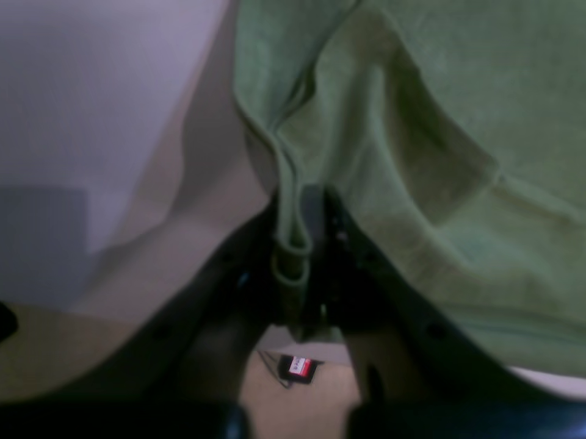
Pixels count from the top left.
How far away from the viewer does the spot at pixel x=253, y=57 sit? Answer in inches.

That's 5.0 inches.

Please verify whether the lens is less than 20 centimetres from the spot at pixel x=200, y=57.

yep

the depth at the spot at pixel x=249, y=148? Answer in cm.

Roughly 13.4 centimetres.

